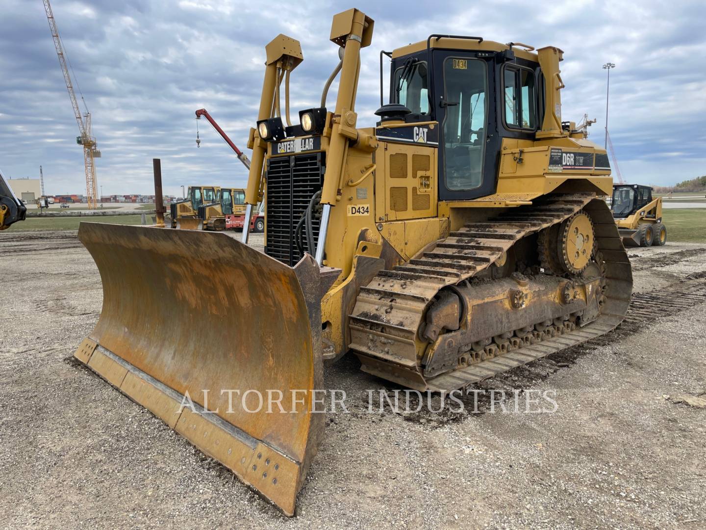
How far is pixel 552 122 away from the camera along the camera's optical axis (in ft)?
20.9

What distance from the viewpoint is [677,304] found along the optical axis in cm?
827

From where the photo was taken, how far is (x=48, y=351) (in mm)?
6055

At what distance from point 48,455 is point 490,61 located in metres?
5.65

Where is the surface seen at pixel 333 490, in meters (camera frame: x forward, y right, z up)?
(3.14, -0.12, -1.42)

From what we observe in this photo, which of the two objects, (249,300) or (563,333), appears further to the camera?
(563,333)

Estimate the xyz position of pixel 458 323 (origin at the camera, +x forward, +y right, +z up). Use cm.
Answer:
(479, 101, -56)

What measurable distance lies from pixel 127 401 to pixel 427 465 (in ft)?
9.14

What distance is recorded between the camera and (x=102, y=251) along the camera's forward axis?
17.5 ft

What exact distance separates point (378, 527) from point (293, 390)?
994 millimetres

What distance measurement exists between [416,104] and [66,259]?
13555 mm

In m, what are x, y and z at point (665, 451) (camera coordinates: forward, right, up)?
(3.58, 2.23, -1.33)

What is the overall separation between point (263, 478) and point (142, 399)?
6.04 ft

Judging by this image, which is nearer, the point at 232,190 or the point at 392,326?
the point at 392,326

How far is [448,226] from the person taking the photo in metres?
5.77

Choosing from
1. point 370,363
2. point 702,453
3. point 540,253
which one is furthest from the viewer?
point 540,253

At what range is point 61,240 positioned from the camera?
21875mm

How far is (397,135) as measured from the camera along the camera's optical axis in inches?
204

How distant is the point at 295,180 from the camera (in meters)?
5.25

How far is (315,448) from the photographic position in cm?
318

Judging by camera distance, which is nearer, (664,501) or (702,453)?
(664,501)

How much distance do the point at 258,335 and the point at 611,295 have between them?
567 cm

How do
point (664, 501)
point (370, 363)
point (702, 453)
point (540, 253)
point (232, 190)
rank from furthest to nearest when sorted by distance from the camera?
point (232, 190) → point (540, 253) → point (370, 363) → point (702, 453) → point (664, 501)
